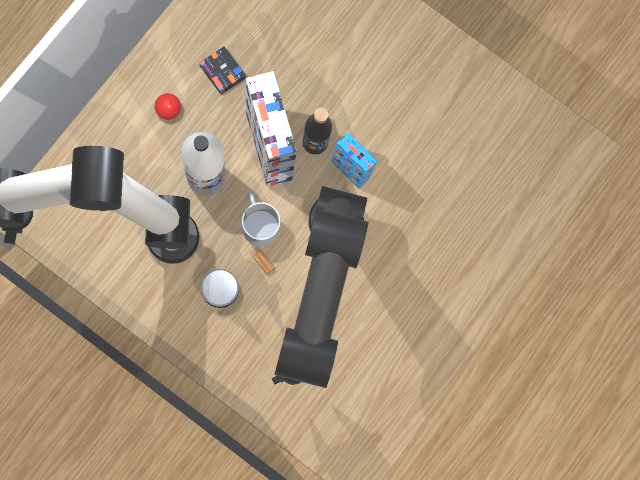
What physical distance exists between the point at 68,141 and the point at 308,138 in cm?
55.8

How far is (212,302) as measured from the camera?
2.63 meters

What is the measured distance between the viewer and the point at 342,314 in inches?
105.40

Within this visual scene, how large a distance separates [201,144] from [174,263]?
0.37 metres

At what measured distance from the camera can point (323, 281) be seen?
2.25 m

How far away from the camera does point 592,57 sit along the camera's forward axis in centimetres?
350.6

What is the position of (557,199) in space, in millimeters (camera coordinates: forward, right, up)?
(2756, 555, 95)

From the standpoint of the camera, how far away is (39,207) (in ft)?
7.20

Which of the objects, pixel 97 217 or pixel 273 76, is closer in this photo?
pixel 273 76

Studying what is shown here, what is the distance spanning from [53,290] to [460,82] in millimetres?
1291

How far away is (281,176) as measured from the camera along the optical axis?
2.65 m

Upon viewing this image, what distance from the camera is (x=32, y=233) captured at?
266.7 centimetres

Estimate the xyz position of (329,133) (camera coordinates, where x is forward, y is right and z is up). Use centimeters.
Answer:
(260.6, 2.1, 23.5)

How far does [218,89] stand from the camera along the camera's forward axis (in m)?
2.73

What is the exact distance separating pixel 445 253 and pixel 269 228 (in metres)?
0.41

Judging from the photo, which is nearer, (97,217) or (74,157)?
(74,157)

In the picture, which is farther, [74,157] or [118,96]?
[118,96]
